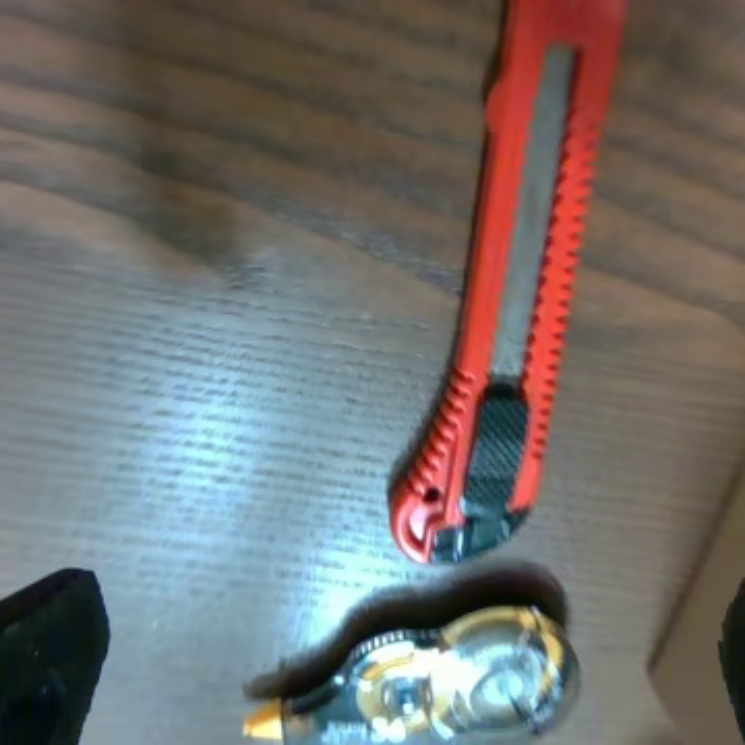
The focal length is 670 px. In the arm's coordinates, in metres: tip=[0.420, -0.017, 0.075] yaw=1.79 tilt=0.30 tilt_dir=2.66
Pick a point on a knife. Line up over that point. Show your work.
Knife: pixel (522, 270)
Going straight down, the gripper lands at: (342, 434)
Offset right in the picture ≈ 0.042 m
Offset up in the picture ≈ 0.042 m
Picture right, in the arm's axes = (cos(yaw), sin(yaw)) = (cos(1.79), sin(1.79)) = (-0.217, 0.976)
Picture up, in the arm's axes = (-sin(yaw), cos(yaw)) = (-0.976, -0.217)
Move = offset right * picture right + offset up * picture up = 0.042 * (-0.217, 0.976) + 0.042 * (-0.976, -0.217) = (-0.050, 0.032) m
Target = tip + move = (0.420, -0.017) + (-0.050, 0.032) = (0.370, 0.015) m
Length of the move = sqrt((-0.050)^2 + 0.032^2) = 0.059 m
Already lined up (within 0.02 m)? 0.059 >= 0.02, so no
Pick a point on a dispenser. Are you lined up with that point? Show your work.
Dispenser: pixel (439, 679)
Going straight down, the gripper lands at: (342, 434)
Offset right in the picture ≈ 0.027 m
Offset up in the picture ≈ -0.074 m
Picture right, in the arm's axes = (cos(yaw), sin(yaw)) = (cos(1.79), sin(1.79)) = (-0.217, 0.976)
Picture up, in the arm's axes = (-sin(yaw), cos(yaw)) = (-0.976, -0.217)
Move = offset right * picture right + offset up * picture up = 0.027 * (-0.217, 0.976) + (-0.074) * (-0.976, -0.217) = (0.066, 0.042) m
Target = tip + move = (0.420, -0.017) + (0.066, 0.042) = (0.486, 0.025) m
Length of the move = sqrt(0.066^2 + 0.042^2) = 0.078 m
Lined up (within 0.02 m)? 0.078 >= 0.02, so no
